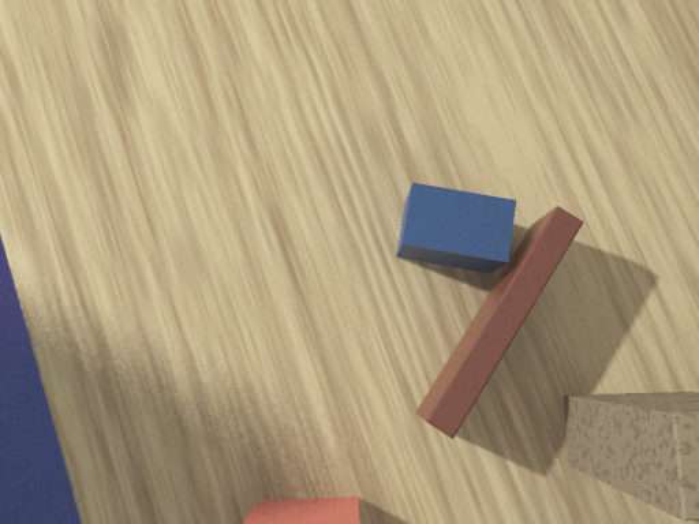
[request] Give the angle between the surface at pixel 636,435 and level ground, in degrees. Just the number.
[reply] 90
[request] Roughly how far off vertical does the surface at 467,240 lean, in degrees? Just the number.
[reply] 90
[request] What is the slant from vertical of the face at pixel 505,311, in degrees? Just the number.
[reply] 89
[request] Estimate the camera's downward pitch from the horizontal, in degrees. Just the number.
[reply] 81
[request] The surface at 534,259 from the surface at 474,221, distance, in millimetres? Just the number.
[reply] 29
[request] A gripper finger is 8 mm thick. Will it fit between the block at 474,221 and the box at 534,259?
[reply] No
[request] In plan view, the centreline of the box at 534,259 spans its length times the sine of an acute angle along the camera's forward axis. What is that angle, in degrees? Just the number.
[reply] 57
